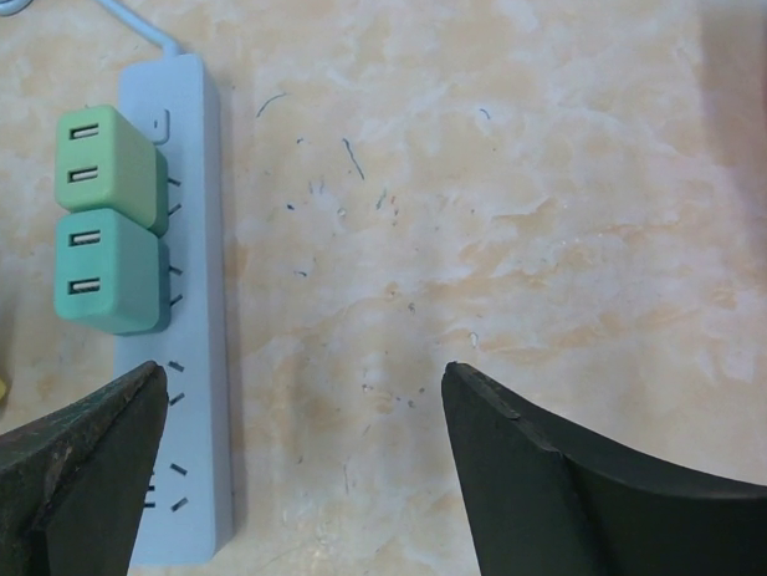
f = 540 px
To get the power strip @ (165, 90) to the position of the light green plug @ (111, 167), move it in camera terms 3 millimeters to the left, 51 millimeters down and 58 millimeters back.
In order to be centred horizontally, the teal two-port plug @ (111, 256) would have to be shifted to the right.
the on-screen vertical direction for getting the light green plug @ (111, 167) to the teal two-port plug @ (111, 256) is down
